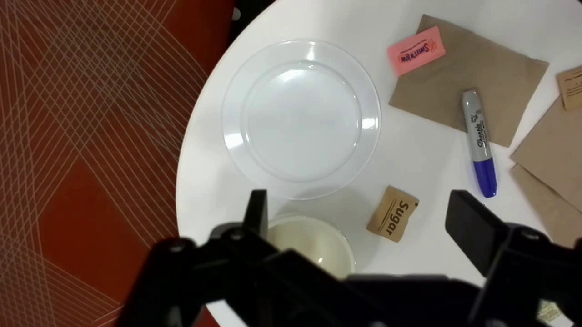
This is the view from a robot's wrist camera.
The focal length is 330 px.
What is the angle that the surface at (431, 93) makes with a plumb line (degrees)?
Approximately 89°.
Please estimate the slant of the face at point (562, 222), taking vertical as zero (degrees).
Approximately 87°.
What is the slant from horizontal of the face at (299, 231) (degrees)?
Approximately 1°.
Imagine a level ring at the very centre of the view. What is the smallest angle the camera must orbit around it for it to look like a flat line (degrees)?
Approximately 78°.
